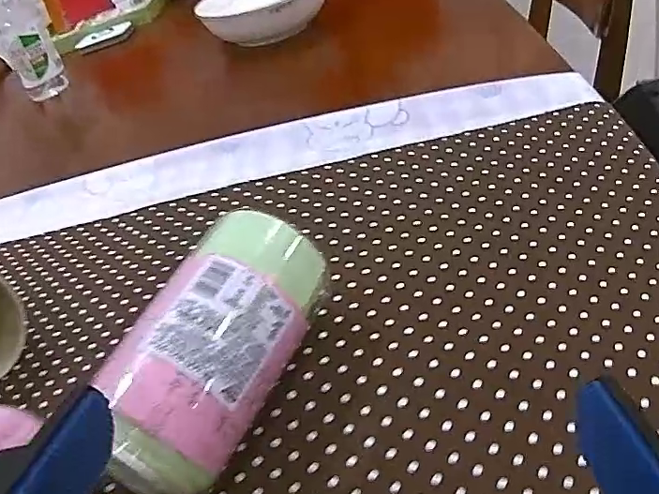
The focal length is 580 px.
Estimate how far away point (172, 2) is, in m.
0.986
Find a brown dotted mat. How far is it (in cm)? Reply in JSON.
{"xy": [435, 395], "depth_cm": 25.2}
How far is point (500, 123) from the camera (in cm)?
40.9
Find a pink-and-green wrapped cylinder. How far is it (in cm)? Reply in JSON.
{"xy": [215, 366], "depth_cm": 22.2}
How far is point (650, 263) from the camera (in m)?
0.276
